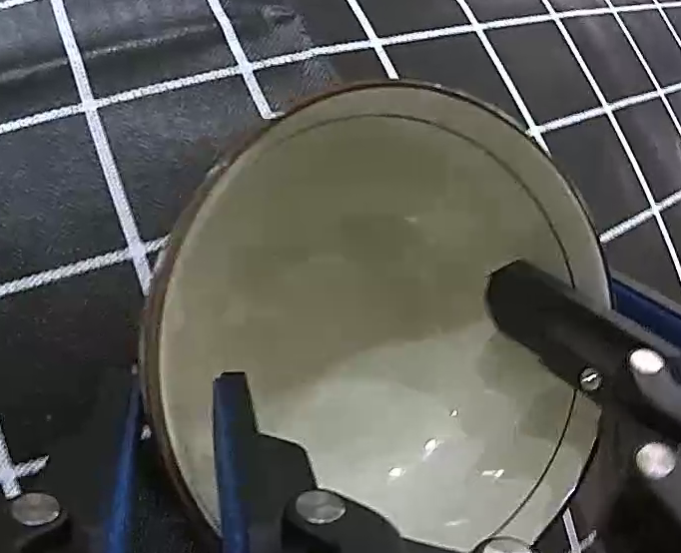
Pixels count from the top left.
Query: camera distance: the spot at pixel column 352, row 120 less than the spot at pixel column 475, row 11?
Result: yes
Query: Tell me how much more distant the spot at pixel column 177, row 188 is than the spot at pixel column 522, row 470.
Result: 23 mm
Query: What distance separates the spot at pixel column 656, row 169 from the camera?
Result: 247 mm
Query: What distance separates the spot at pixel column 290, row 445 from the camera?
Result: 94 mm
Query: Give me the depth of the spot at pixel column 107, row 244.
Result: 155 mm
